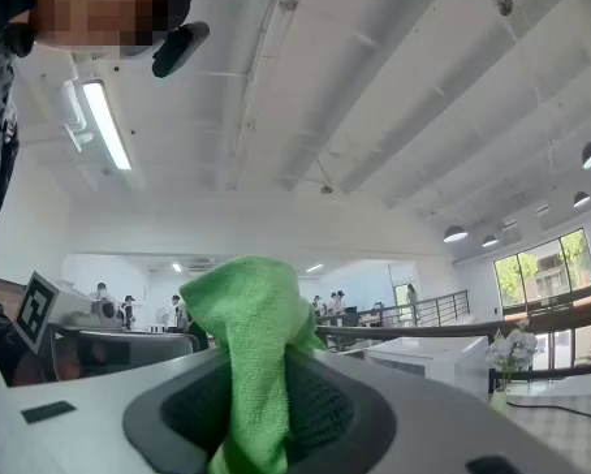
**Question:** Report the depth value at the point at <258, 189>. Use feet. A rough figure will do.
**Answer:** about 12 ft

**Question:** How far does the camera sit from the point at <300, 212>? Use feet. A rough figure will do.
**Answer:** about 12 ft

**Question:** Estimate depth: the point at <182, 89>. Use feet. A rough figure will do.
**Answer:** about 6 ft

